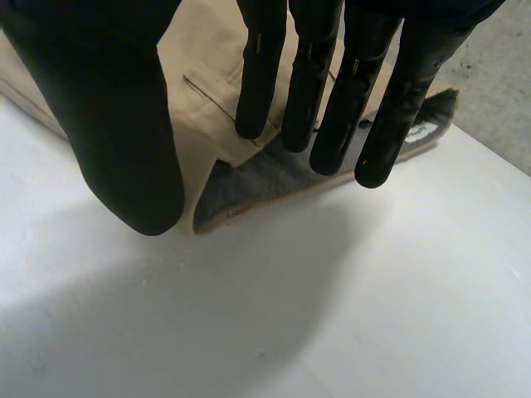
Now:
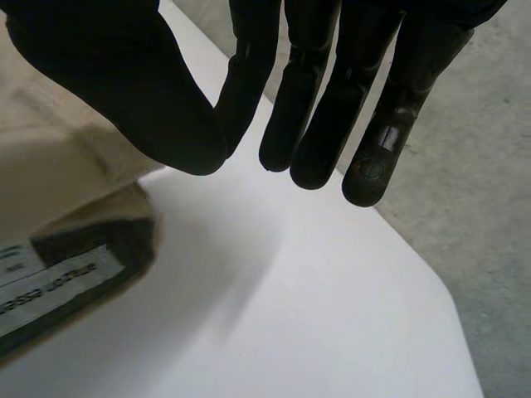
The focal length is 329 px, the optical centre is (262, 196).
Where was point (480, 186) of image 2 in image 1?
out of view
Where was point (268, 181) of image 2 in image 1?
[454, 174]
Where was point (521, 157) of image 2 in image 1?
out of view
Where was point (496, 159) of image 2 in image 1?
out of view
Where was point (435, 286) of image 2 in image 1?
out of view
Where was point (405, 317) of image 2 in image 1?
out of view
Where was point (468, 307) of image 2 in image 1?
out of view
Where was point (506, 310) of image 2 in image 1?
out of view
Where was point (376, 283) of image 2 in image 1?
out of view
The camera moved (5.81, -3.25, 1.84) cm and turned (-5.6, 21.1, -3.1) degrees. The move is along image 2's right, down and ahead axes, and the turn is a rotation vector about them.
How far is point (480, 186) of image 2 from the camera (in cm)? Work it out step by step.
In image 1: out of view, so can't triangulate
Estimated depth ≈ 51.1 cm
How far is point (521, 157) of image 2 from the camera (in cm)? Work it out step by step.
In image 1: out of view, so can't triangulate
Estimated depth ≈ 48.0 cm
